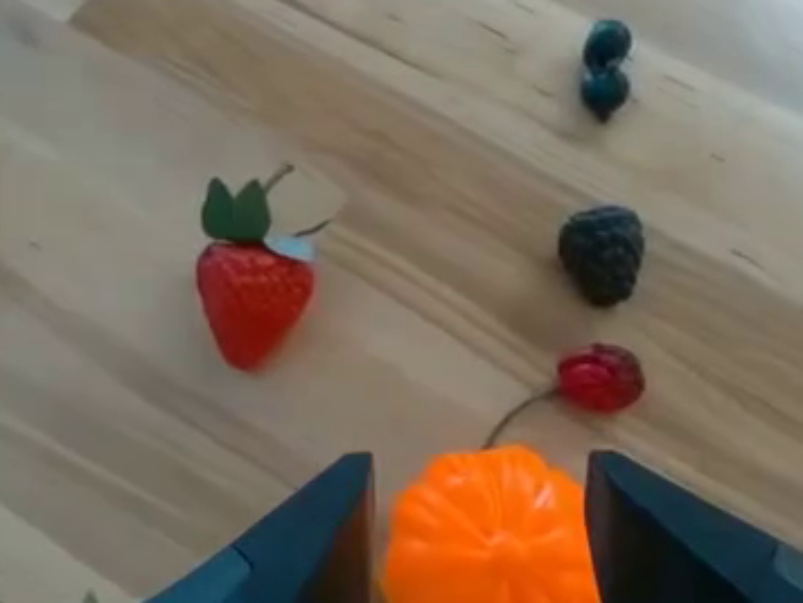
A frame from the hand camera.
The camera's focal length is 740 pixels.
Seen from the camera, the stem at pixel (549, 391) lies at a depth of 0.20 m.
From the camera's viewpoint, the closer of the orange ribbed toy pumpkin and the small red berry at pixel (598, 373) is the orange ribbed toy pumpkin.
To fit around the small red berry at pixel (598, 373), the fingers should spread 0.02 m.
